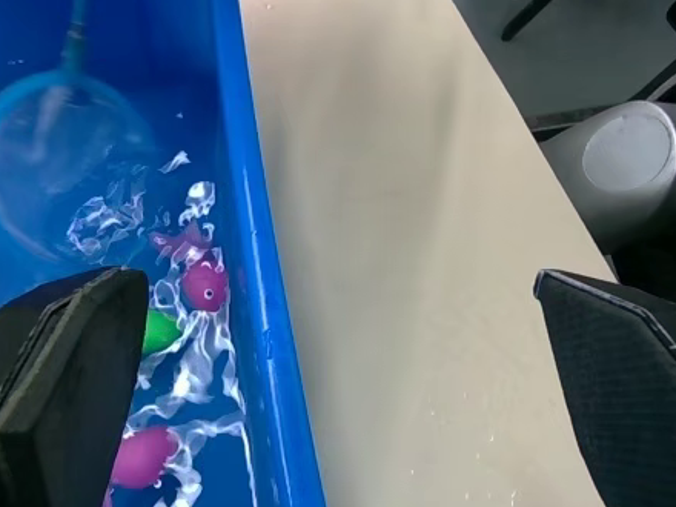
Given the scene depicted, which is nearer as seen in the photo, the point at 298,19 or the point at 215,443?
the point at 215,443

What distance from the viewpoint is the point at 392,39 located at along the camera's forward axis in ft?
1.118

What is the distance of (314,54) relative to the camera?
0.329m

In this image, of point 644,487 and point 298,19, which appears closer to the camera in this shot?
point 644,487

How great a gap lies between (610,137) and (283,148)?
0.671 feet

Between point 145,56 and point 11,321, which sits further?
point 145,56

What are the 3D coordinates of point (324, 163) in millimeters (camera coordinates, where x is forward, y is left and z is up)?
(292, 6, 43)

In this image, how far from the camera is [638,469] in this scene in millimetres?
72

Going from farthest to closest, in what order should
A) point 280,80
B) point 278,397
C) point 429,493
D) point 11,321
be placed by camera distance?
1. point 280,80
2. point 429,493
3. point 278,397
4. point 11,321

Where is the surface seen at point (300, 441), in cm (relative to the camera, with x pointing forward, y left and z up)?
(13.9, 0.9, -4.4)

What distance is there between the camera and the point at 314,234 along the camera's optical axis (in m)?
0.269

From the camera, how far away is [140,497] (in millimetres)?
180

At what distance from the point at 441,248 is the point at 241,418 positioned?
123 mm

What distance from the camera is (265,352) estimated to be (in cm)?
15.0

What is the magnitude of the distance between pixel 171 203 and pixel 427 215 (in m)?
0.117

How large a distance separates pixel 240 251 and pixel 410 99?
7.07 inches

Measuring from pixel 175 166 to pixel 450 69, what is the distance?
0.551ft

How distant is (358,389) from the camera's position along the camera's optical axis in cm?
23.3

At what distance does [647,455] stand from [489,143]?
254 mm

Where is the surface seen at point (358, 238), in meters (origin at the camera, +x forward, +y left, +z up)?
(0.272, -0.009, 0.006)

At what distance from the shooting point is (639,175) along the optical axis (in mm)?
357

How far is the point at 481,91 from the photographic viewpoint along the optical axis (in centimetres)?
32.6

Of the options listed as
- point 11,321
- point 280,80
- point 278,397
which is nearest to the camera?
point 11,321
